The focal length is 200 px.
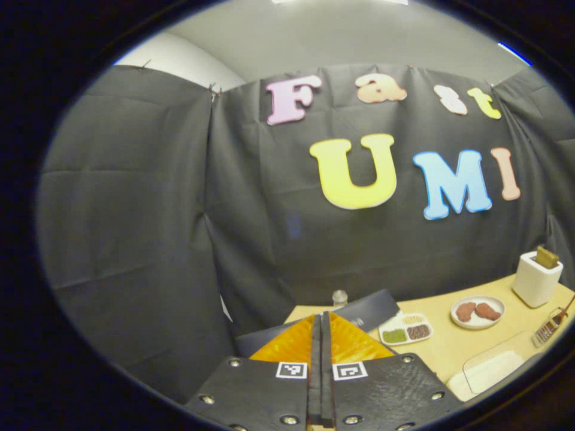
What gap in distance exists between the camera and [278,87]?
0.892m

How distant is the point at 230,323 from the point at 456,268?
1257 mm

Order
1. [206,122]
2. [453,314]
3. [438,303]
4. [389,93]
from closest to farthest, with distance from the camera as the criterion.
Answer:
[453,314], [438,303], [389,93], [206,122]

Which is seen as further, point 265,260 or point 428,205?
point 265,260

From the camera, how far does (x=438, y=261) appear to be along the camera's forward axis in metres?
0.650

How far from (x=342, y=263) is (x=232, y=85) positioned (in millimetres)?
1462

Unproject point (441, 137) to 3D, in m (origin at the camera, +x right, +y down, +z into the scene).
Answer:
(0.696, -0.434, 0.608)

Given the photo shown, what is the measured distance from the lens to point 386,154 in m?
0.709

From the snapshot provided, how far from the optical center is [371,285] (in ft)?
2.494

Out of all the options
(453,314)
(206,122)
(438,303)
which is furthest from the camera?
(206,122)

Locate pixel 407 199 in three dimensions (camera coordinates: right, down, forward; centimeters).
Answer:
(49.7, -8.0, 68.5)

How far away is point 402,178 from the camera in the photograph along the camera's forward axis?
0.686 metres

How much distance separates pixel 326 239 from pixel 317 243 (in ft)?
0.156

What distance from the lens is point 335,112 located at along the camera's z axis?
0.791 m

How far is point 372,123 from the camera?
0.733 m

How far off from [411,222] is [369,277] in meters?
0.336

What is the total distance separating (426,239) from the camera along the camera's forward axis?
2.186 ft

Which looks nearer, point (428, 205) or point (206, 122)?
point (428, 205)

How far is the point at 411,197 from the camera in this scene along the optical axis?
67.9 centimetres

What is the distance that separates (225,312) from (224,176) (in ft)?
2.770

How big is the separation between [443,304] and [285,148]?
107.9 cm

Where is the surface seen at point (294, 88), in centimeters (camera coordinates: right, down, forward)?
(-0.2, -82.6, 87.3)
